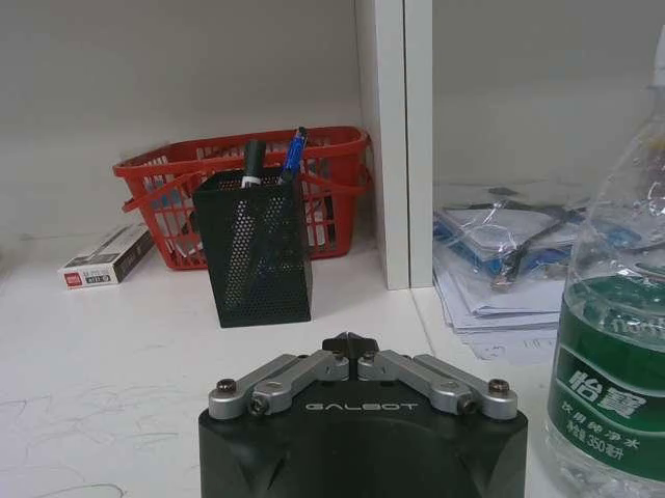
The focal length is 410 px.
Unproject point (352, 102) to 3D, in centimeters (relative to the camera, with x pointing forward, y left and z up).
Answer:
(51.4, -3.2, 19.0)

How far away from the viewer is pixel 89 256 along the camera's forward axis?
0.436 m

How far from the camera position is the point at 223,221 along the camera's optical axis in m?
0.286

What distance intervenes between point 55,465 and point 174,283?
21.0 cm

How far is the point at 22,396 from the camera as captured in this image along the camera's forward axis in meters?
0.267

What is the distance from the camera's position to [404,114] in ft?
0.964

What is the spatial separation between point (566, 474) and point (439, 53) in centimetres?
46.7

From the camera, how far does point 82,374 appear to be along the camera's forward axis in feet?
0.931

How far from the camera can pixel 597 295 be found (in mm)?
140

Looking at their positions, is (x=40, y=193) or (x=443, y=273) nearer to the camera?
(x=443, y=273)

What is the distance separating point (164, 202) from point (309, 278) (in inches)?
6.39

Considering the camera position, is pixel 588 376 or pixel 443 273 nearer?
pixel 588 376

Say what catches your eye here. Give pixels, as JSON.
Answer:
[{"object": "black mesh pen holder", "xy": [256, 249]}]

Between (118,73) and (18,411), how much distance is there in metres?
0.413

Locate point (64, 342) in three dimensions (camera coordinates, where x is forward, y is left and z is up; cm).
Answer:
(32.2, 20.9, -7.2)

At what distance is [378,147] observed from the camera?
33.1 centimetres

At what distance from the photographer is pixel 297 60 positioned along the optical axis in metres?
0.496
